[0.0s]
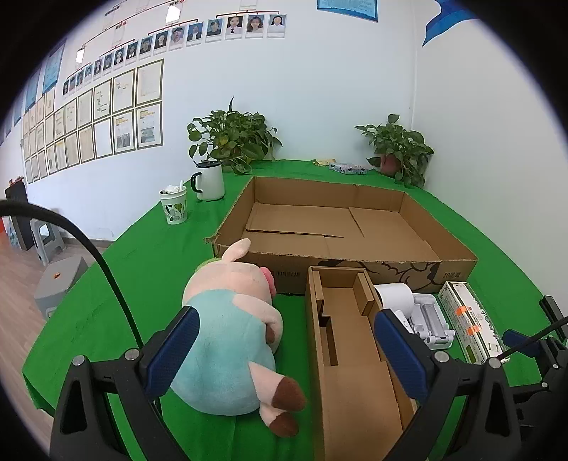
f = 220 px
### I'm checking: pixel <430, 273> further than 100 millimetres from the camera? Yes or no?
yes

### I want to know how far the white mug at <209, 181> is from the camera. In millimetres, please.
599 millimetres

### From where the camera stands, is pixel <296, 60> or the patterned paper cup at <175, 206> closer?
the patterned paper cup at <175, 206>

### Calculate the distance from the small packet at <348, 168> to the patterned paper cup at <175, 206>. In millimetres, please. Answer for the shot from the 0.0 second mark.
912 millimetres

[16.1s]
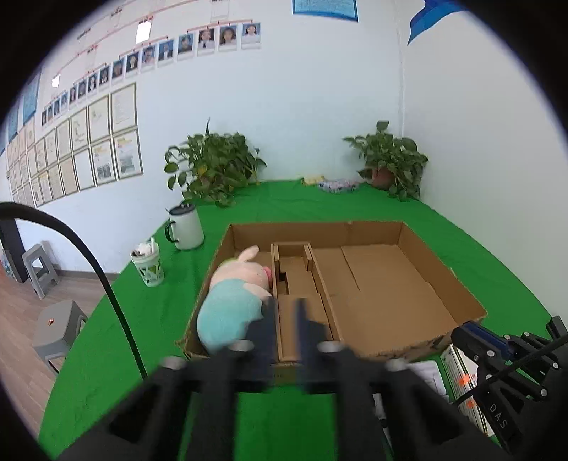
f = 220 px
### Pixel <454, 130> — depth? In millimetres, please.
641 millimetres

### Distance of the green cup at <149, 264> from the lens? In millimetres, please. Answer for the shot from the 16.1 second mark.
405 millimetres

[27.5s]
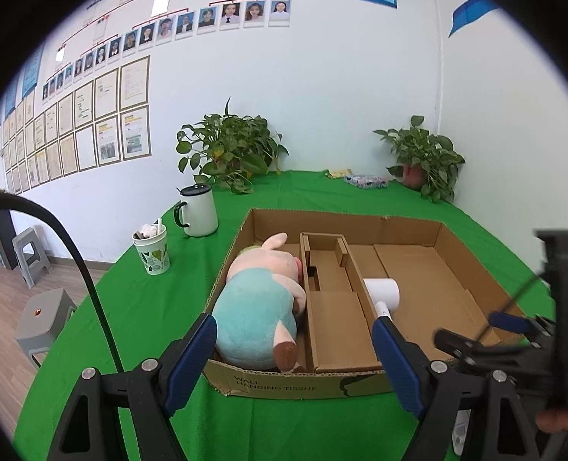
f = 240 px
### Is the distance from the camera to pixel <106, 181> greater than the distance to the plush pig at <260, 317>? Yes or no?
yes

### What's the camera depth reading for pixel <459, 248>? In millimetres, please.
410 millimetres

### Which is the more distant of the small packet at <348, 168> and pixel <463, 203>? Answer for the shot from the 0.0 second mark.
the small packet at <348, 168>

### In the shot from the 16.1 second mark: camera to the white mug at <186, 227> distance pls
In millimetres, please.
541 millimetres

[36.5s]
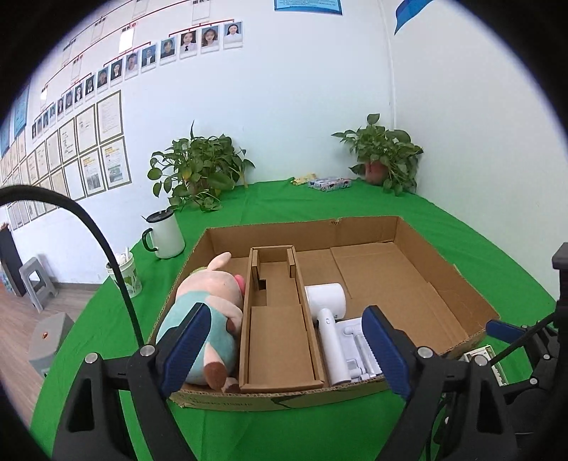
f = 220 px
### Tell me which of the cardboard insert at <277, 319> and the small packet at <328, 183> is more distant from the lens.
the small packet

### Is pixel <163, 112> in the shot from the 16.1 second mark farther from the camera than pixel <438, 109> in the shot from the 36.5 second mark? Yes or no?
yes

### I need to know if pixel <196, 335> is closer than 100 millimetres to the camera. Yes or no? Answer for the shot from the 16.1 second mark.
no

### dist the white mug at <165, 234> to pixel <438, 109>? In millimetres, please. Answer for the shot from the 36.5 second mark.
1137 millimetres

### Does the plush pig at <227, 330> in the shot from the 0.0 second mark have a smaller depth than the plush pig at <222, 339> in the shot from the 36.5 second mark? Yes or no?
yes

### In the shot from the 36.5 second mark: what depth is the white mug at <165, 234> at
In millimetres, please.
491 millimetres

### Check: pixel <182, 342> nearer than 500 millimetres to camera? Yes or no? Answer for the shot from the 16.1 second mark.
yes

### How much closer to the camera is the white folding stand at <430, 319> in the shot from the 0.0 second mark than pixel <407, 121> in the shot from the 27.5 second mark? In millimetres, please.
825 millimetres

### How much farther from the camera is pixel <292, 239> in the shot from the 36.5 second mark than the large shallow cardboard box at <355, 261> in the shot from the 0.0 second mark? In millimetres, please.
215 millimetres

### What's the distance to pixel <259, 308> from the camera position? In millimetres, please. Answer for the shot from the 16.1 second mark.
270 millimetres

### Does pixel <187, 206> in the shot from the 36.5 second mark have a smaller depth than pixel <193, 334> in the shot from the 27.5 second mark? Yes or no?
no

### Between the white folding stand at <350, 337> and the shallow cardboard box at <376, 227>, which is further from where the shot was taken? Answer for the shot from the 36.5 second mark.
the shallow cardboard box

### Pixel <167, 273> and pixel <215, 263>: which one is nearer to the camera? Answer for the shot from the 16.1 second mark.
pixel <215, 263>

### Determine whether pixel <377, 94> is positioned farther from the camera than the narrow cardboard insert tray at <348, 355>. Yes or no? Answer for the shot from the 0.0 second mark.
yes

